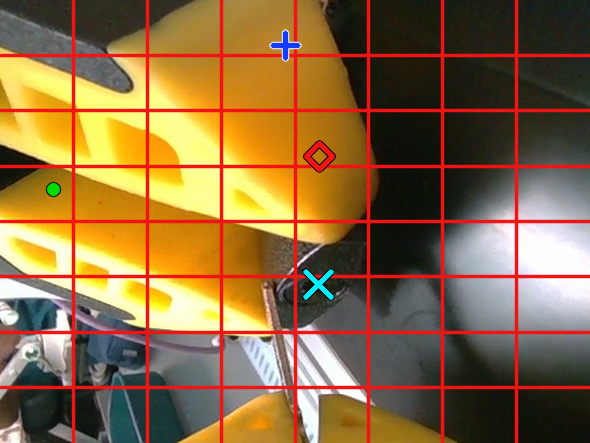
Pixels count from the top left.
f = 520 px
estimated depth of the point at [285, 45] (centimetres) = 7
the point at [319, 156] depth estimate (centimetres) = 7
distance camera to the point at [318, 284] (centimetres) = 9
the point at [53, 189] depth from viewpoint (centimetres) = 10
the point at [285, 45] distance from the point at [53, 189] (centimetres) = 6
